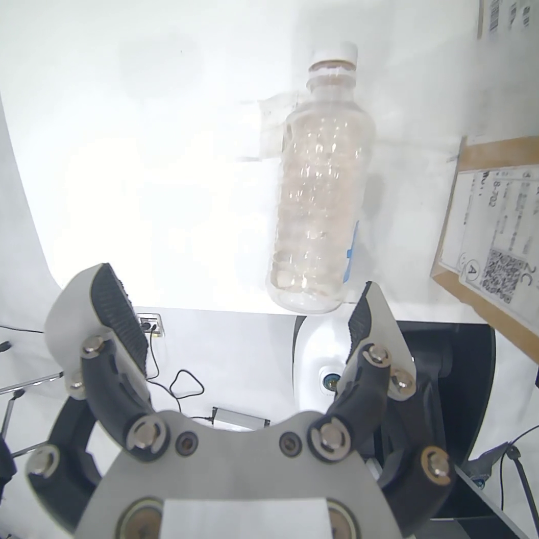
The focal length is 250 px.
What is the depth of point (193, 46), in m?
0.19
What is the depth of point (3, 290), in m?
1.19
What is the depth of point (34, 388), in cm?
144.6
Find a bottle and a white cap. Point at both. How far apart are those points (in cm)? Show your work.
Bottle: at (328, 139), depth ≈ 14.6 cm
White cap: at (344, 51), depth ≈ 13.8 cm
Offset in the image plane ≈ 5.3 cm
Depth offset = 14.6 - 13.8 = 0.8 cm
Distance = √(offset in the image plane² + depth offset²) = √(5.3² + 0.8²) = 5.4 cm
